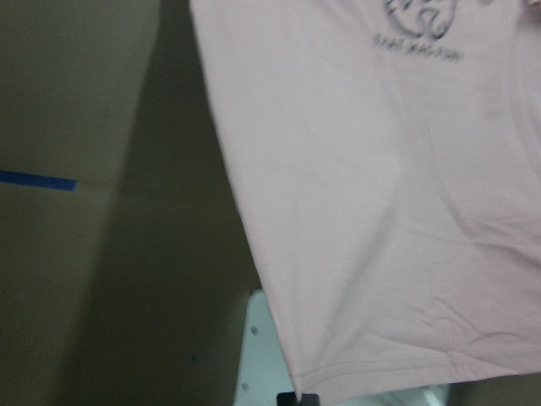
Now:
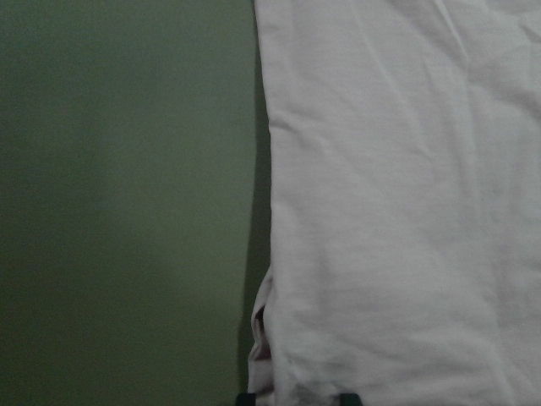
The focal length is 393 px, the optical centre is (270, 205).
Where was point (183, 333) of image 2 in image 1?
[128, 34]
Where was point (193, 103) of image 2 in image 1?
out of view
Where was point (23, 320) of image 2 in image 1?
[48, 14]
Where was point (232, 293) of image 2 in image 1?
[152, 19]
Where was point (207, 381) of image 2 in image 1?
[138, 57]
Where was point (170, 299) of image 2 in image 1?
[122, 17]
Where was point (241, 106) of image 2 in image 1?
out of view
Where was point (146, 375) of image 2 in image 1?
[109, 50]
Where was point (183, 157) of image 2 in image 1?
out of view
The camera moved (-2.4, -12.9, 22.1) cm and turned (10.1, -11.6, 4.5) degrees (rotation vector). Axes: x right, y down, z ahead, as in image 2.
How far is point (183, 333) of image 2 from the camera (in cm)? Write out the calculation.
Match in image 1: (128, 34)
Lens distortion: small
Corrected for the turn = (128, 34) rotated by (-10.1, 11.6, -4.5) degrees = (209, 125)
Shift in y = 125 - 333 = -208 px
Pixels from centre = 125 - 205 = -80 px
Depth = (focal length · move down - pixels from centre · move ahead) / shift = (393 · (-12.9) - (-80) · 22.1) / (-208) = (-5069.7 - (-1768)) / (-208) = -3301.7 / (-208) = 15.9 cm
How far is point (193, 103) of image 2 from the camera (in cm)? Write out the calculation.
Match in image 1: out of view, so can't triangulate
Depth ≈ 17.0 cm
